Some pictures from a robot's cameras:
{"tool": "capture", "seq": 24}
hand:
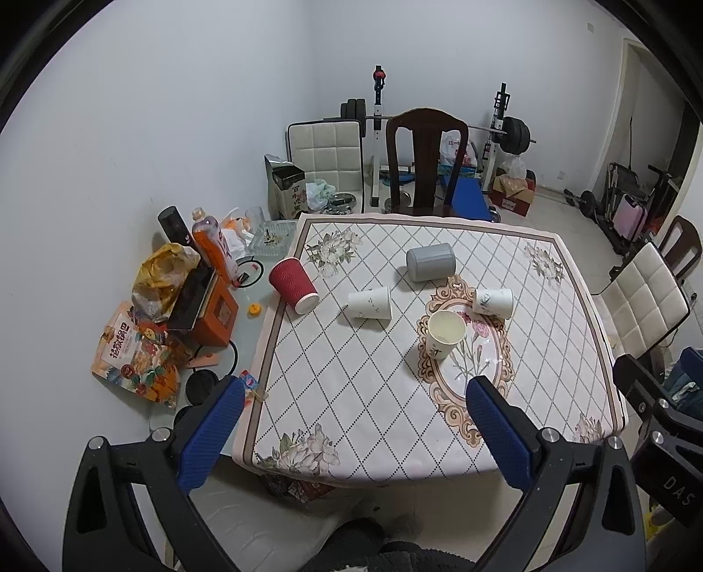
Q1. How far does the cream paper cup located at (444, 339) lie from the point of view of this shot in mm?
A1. Approximately 465 mm.

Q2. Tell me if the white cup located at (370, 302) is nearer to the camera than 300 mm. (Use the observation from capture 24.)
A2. No.

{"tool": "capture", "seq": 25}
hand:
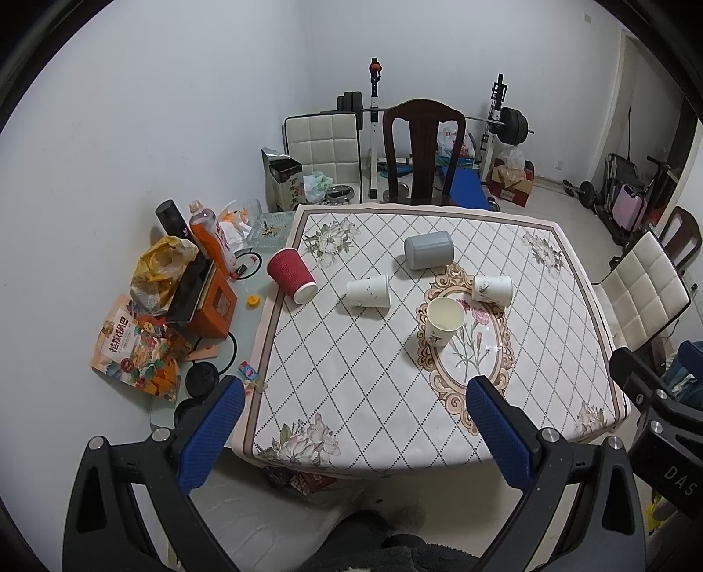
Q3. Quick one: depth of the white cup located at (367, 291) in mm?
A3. Approximately 541 mm.

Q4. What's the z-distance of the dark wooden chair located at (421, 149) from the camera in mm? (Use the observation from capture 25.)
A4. Approximately 1168 mm.

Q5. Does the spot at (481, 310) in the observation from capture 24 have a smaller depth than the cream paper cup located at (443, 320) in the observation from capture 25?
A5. No.

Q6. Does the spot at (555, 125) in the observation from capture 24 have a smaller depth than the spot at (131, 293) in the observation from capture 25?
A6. No.

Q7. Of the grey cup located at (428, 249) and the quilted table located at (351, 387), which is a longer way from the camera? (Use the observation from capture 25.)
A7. The grey cup.

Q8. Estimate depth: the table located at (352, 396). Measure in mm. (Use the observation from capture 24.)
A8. Approximately 485 mm.

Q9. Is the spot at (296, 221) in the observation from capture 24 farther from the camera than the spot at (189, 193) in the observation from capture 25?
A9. Yes.

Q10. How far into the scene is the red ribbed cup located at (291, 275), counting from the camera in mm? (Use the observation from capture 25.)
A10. Approximately 566 mm.

